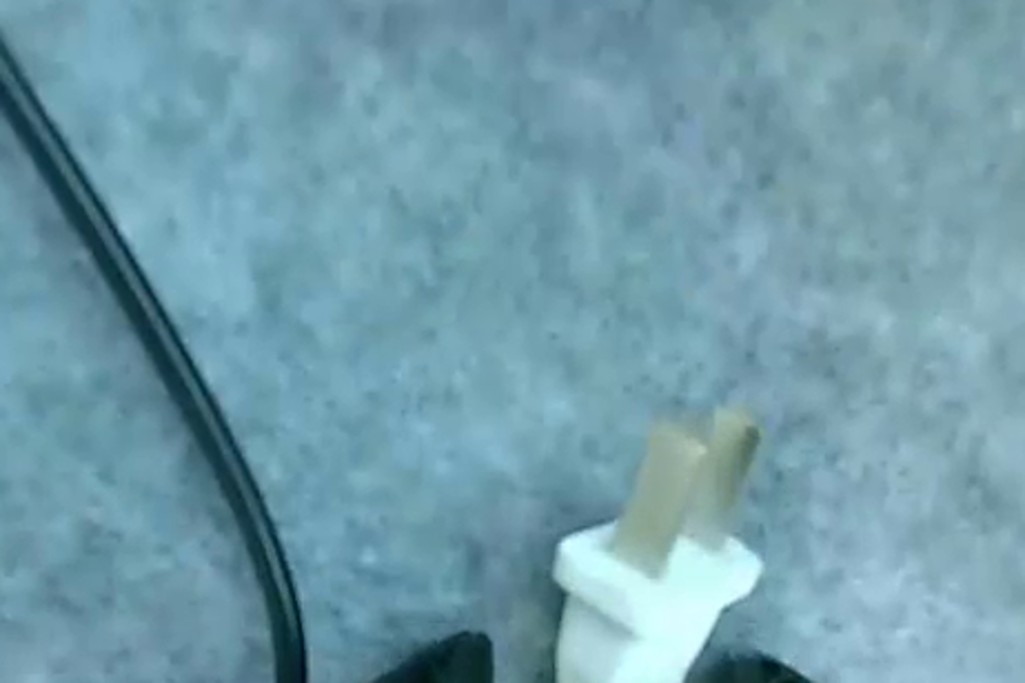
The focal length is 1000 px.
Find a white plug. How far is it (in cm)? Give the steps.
Location: (648, 579)
Endpoints: (554, 572), (693, 664)
Span in pixels = √((693 - 554)² + (664 - 572)²) = 167 px
Physical span ≈ 1.8 cm
Distance = focal length × physical span / span in pixels = 1000 × 1.8 / 167 = 10.8 cm
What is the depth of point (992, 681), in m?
0.119
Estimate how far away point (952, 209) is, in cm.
10.5
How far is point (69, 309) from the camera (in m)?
0.103
